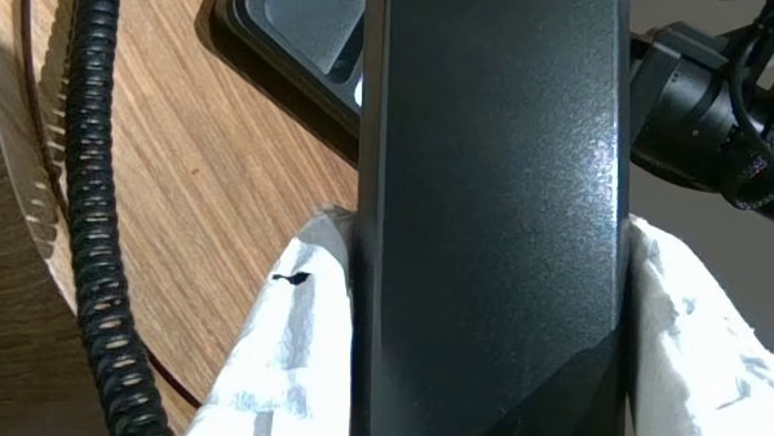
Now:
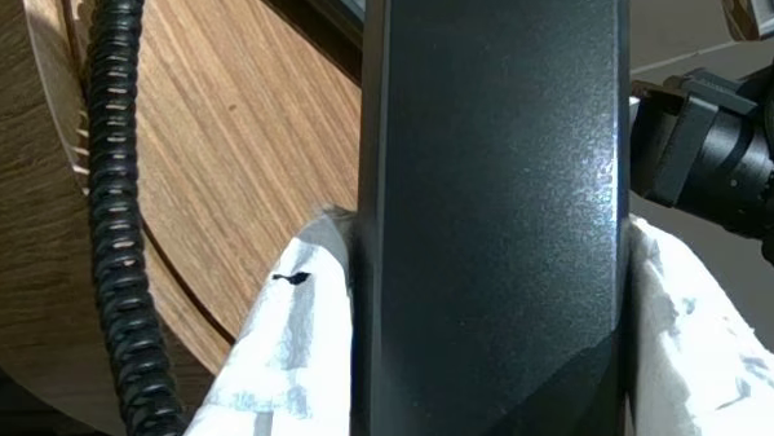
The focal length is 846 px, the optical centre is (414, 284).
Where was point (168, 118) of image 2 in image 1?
[131, 186]
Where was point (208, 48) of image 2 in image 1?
[171, 114]
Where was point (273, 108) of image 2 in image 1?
[236, 169]
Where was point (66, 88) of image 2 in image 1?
[28, 163]
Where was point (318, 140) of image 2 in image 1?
[282, 200]
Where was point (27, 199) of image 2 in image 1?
out of view
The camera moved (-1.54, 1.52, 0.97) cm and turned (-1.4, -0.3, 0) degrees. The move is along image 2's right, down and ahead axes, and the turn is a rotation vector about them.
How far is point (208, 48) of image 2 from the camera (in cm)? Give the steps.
Match in image 1: (171, 114)
Lens distortion: small
Without the rotation = (171, 114) rotated by (1.4, 0.3, 0) degrees = (175, 93)
Shift in y = 93 - 48 = 45 px
Pixels from centre = 93 - 284 = -191 px
Depth = (focal length × move down - pixels from centre × move ahead) / shift = (846 × 1.52 - (-191) × 0.97) / 45 = (1285.92 - (-185.27)) / 45 = 1471.19 / 45 = 32.7 cm
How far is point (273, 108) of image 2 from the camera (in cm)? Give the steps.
Match in image 1: (236, 169)
Lens distortion: small
Without the rotation = (236, 169) rotated by (1.4, 0.3, 0) degrees = (240, 148)
Shift in y = 148 - 108 = 40 px
Pixels from centre = 148 - 284 = -136 px
Depth = (focal length × move down - pixels from centre × move ahead) / shift = (846 × 1.52 - (-136) × 0.97) / 40 = (1285.92 - (-131.92)) / 40 = 1417.84 / 40 = 35.4 cm
